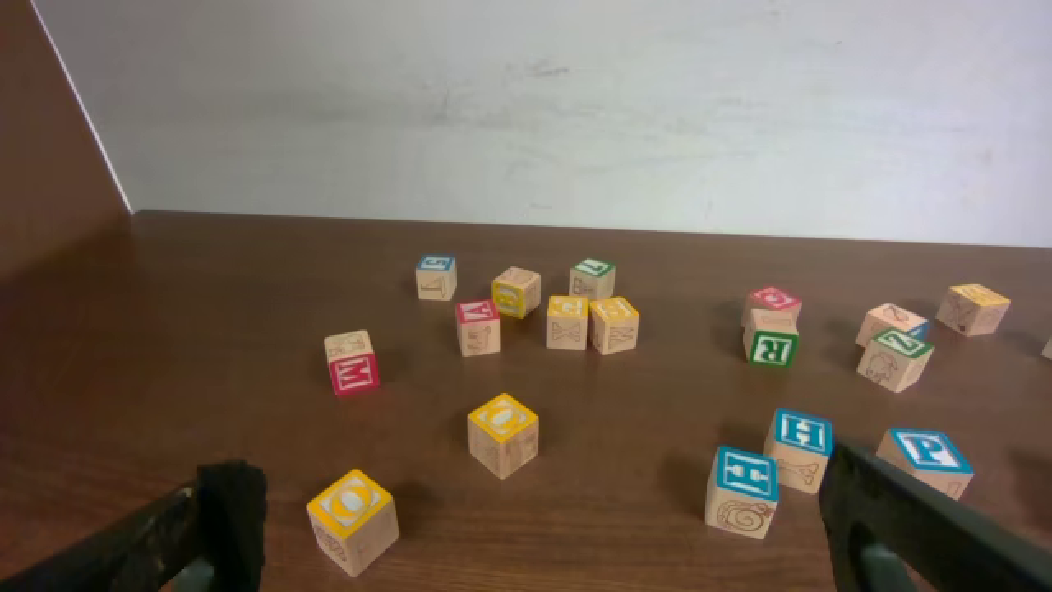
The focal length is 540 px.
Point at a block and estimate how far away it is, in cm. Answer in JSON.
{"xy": [352, 508], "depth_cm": 25.4}
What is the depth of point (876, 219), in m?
0.591
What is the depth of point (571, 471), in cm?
31.5
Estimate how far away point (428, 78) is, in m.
0.563
